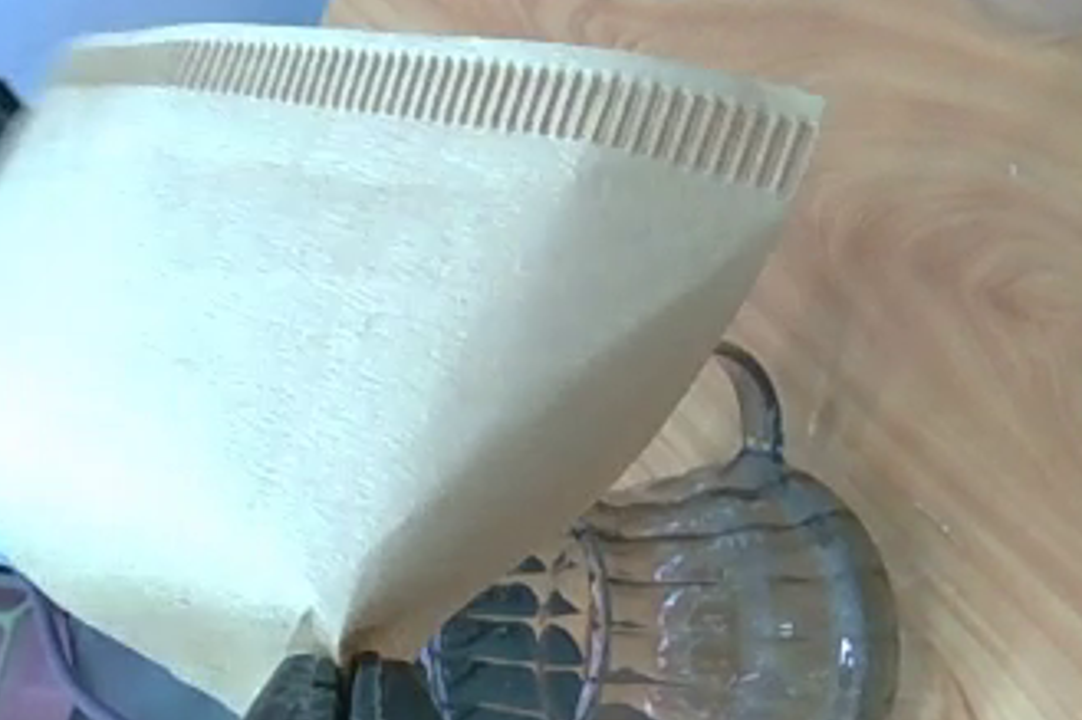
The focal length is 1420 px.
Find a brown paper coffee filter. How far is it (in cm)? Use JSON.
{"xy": [346, 277], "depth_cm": 15.2}
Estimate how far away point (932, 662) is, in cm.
35.8
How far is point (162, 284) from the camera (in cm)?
16.6
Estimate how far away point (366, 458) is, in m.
0.145
